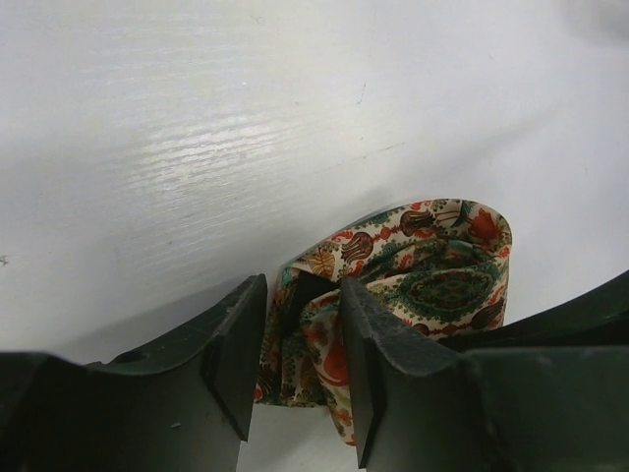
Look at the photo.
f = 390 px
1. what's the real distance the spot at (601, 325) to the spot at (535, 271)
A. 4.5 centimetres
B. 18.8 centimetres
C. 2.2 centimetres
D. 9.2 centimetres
B.
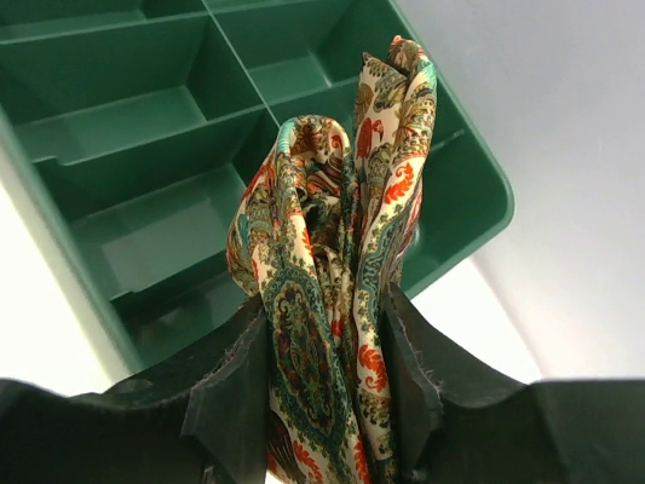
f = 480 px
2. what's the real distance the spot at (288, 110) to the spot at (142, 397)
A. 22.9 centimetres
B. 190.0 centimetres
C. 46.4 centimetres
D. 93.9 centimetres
A.
